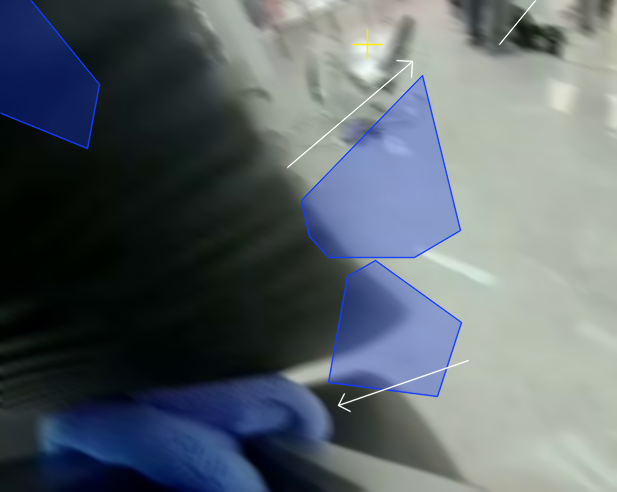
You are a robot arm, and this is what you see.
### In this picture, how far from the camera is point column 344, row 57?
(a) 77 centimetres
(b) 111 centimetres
b

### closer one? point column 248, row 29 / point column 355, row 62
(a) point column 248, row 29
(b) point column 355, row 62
b

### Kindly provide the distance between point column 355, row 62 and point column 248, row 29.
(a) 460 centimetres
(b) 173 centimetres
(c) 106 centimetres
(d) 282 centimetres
b

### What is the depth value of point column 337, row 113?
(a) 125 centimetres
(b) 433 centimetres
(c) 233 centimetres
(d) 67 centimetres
a

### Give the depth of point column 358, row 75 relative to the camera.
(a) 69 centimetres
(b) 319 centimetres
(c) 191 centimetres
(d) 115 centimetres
d

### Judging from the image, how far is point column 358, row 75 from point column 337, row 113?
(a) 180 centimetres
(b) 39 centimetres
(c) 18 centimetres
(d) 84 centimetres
c

